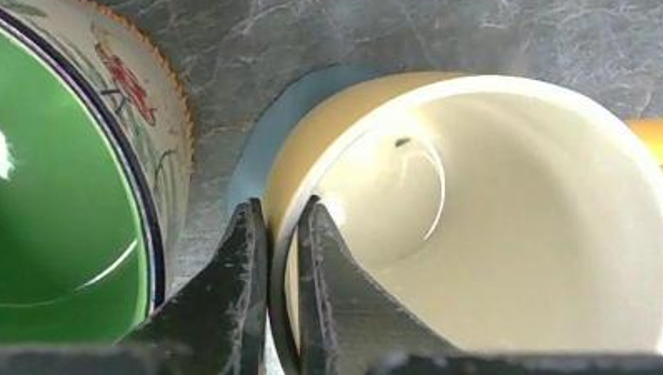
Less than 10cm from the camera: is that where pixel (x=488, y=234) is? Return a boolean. false
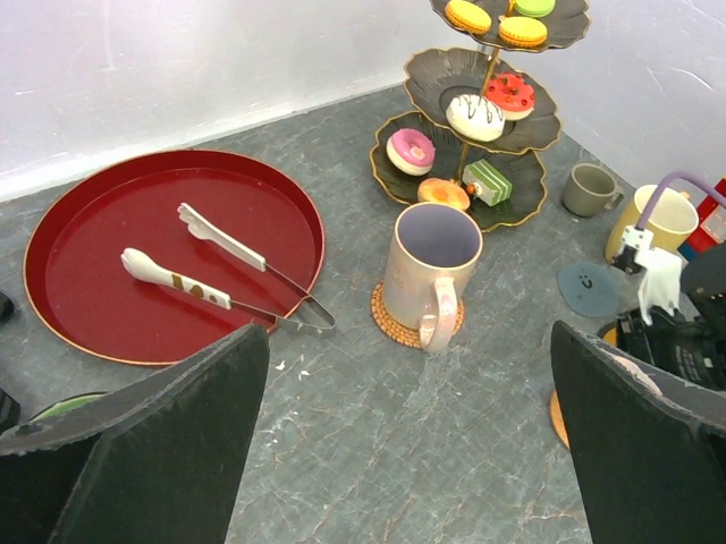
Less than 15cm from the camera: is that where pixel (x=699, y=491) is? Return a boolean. true
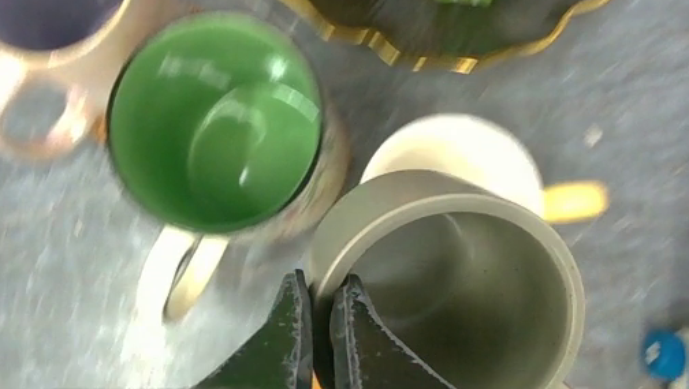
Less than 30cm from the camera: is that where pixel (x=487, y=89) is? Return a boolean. false
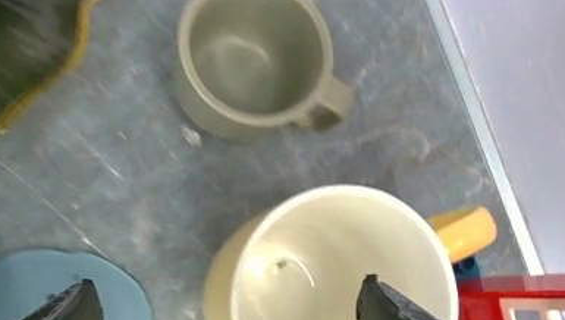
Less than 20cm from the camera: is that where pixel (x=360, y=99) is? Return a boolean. false
